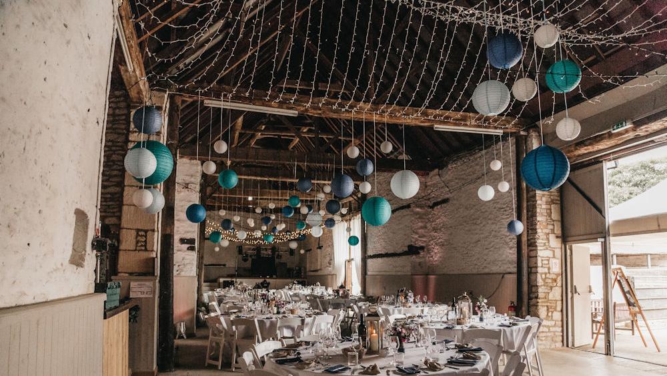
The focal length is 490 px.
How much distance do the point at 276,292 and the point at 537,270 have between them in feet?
24.8

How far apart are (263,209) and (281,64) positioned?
1343cm

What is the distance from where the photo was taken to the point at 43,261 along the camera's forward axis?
2.58 metres

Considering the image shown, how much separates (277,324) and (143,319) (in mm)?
1806

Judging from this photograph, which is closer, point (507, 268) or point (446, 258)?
point (507, 268)

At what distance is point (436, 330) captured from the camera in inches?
222

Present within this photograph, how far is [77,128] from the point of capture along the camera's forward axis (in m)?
3.07

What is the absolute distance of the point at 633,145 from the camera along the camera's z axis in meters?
7.27

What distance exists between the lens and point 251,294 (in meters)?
11.6

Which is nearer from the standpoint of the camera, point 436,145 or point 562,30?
point 562,30

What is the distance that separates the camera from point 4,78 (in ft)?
6.77

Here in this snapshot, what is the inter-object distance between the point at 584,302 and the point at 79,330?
330 inches

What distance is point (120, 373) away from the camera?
4.84 metres

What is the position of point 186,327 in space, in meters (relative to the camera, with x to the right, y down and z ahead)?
(-3.21, 3.04, 10.73)

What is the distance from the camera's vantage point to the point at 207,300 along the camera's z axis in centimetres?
1244

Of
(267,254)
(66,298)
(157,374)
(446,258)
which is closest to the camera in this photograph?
(66,298)

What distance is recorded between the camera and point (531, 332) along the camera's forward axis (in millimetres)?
5648

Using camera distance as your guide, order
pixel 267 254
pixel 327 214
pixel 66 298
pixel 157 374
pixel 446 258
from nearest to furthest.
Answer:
pixel 66 298
pixel 157 374
pixel 446 258
pixel 327 214
pixel 267 254

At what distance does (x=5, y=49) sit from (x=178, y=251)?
9.89 meters

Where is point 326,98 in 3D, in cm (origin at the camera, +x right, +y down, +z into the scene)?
(-11, -147, 805)

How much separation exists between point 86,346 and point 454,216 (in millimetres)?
9206

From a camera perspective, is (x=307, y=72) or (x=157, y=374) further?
(x=307, y=72)

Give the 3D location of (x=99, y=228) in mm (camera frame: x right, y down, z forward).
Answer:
(-1825, 312, 3824)
